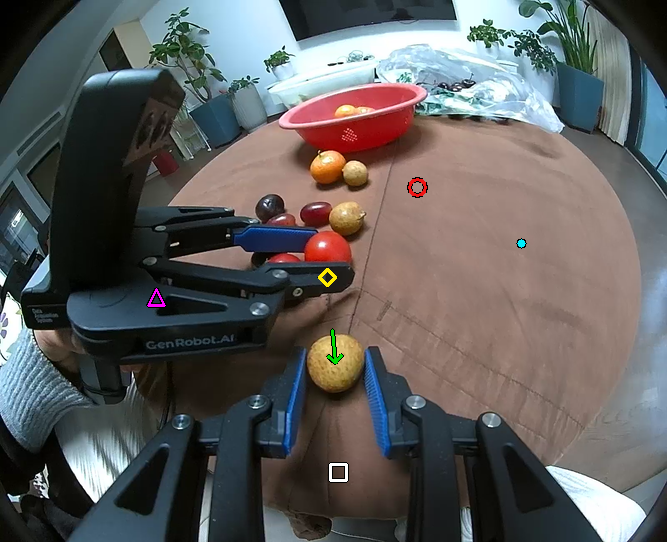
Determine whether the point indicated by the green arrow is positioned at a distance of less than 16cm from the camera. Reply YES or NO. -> YES
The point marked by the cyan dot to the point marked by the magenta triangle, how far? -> 21.6cm
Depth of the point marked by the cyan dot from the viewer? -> 14.8cm
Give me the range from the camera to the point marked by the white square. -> 10.5cm
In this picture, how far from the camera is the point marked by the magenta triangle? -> 7.6cm
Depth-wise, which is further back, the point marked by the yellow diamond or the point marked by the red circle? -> the point marked by the red circle
